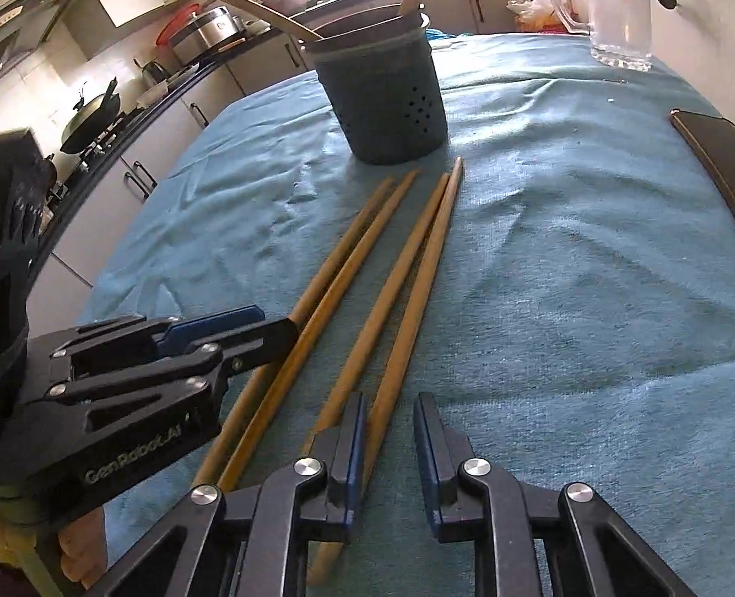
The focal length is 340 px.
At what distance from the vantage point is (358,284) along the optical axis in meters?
0.172

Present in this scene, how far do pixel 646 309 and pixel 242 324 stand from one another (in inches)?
7.49

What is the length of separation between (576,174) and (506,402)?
0.467 ft

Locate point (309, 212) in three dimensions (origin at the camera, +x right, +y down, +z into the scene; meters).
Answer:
(-0.040, -0.058, 0.221)

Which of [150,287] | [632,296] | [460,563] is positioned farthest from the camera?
[150,287]

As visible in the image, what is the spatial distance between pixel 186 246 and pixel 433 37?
0.738 m

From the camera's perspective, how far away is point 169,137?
3.269 feet

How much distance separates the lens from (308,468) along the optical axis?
2.89 inches

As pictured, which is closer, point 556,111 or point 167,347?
point 167,347

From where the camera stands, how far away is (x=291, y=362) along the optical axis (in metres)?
0.154

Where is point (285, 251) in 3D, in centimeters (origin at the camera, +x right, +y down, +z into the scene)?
(-5.2, -3.0, 20.8)

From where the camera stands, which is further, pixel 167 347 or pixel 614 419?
pixel 167 347

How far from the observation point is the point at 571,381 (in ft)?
0.358

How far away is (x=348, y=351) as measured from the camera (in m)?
0.152

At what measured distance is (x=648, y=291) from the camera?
113 mm

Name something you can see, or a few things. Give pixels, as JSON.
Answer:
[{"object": "clear glass mug", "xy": [614, 10]}]

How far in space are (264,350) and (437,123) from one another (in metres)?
0.181

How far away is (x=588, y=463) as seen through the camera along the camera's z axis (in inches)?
3.54
